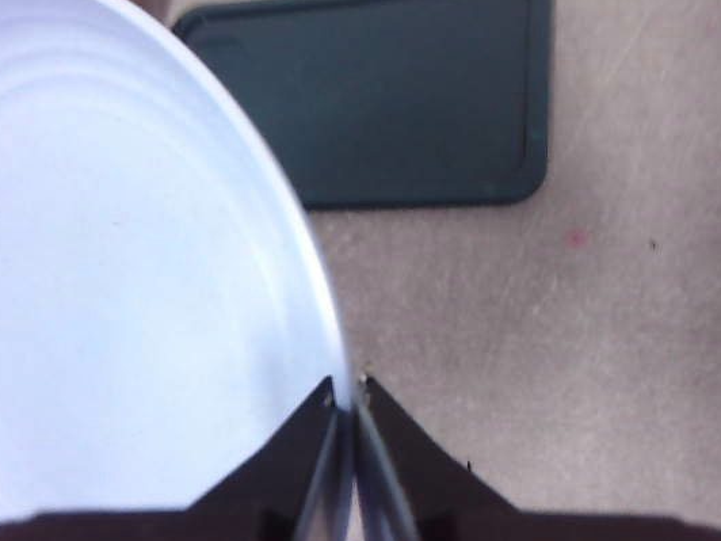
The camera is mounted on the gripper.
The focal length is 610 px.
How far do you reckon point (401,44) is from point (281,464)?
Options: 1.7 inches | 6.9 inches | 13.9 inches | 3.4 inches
13.9 inches
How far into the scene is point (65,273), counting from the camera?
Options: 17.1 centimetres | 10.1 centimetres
17.1 centimetres
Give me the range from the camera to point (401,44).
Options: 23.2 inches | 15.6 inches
15.6 inches
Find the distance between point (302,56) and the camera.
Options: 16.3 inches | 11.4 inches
16.3 inches
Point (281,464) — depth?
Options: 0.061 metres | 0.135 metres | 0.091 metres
0.091 metres
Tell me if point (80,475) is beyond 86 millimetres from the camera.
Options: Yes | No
Yes
